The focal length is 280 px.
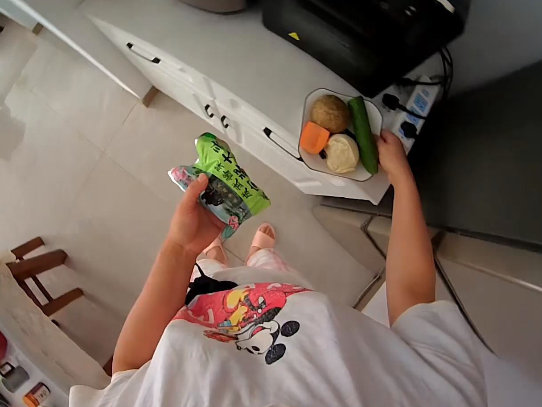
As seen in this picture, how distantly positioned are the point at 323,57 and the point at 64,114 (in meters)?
1.42

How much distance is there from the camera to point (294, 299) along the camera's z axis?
0.997ft

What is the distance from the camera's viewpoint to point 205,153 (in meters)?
0.36

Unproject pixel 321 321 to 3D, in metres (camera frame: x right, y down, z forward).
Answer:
(0.054, 0.117, 0.254)

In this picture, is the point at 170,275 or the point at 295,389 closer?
the point at 295,389

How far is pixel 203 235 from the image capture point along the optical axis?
0.39 m

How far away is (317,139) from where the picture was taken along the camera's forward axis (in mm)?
491

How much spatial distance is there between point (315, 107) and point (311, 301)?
13.88 inches

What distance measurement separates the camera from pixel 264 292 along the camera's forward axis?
1.082 ft

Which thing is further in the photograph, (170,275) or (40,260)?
(40,260)

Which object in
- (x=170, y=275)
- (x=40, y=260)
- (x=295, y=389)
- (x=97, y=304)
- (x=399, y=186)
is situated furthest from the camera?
(x=97, y=304)

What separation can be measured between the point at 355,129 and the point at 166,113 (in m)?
1.07

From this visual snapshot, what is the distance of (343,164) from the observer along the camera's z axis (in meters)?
0.49

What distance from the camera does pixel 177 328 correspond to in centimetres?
26.3

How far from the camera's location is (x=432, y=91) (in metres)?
0.53

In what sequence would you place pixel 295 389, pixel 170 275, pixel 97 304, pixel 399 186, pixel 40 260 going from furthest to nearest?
pixel 97 304 → pixel 40 260 → pixel 399 186 → pixel 170 275 → pixel 295 389

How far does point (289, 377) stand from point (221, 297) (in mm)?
183

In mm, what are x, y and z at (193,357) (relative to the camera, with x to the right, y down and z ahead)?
(-67, 144, 220)

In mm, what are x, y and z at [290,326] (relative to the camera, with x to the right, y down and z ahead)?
(24, 125, 263)

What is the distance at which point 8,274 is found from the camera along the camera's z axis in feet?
2.35

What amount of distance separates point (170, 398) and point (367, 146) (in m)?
0.48

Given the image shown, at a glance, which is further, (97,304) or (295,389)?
(97,304)

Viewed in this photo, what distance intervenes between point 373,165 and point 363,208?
0.39 meters
